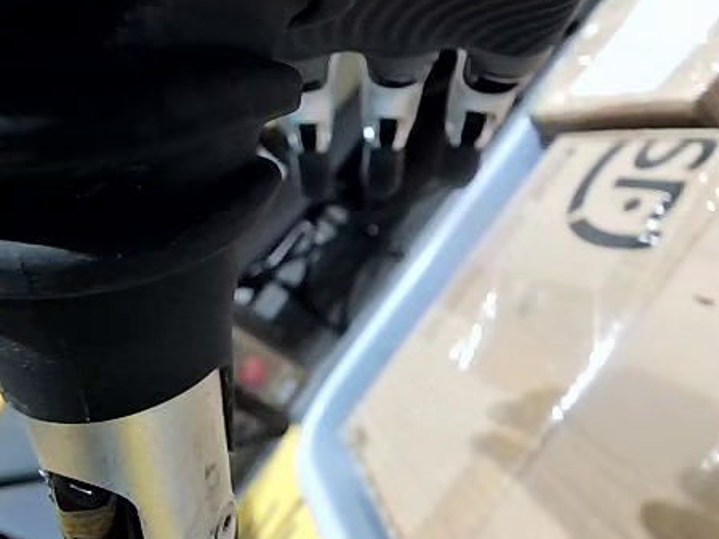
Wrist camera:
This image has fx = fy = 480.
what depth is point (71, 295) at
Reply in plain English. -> It's roughly 5.5 cm from the lens.
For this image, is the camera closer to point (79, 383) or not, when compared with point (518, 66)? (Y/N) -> Y
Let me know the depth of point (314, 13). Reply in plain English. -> It's 6.3 cm away.
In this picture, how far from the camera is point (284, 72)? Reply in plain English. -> 6.2 cm from the camera.
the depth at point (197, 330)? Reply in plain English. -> 6.9 cm or so.
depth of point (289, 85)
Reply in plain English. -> Depth: 6.3 cm.
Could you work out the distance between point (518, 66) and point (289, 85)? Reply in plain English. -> approx 6.5 cm
